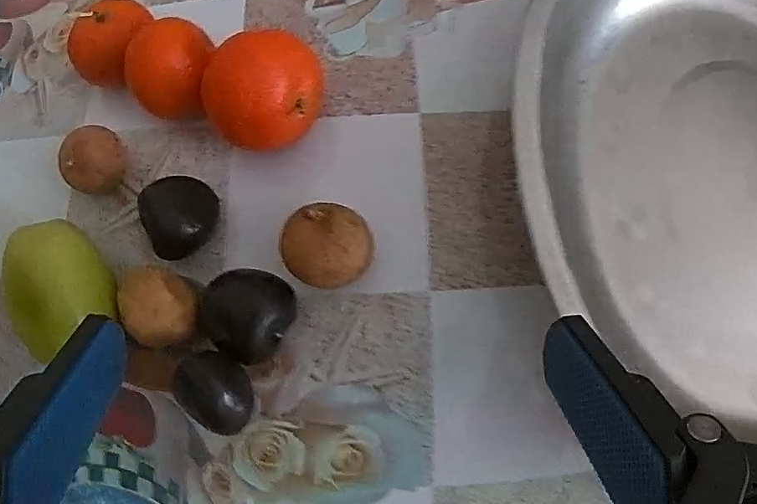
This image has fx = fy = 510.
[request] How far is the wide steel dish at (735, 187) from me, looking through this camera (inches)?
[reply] 5.9 inches
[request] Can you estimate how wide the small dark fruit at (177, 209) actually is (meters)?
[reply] 0.026 meters
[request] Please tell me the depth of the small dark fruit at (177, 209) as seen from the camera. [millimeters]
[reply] 153 millimeters
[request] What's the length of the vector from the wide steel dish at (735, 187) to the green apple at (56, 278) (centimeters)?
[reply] 23.6 centimeters
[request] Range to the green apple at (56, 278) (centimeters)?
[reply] 13.5 centimeters
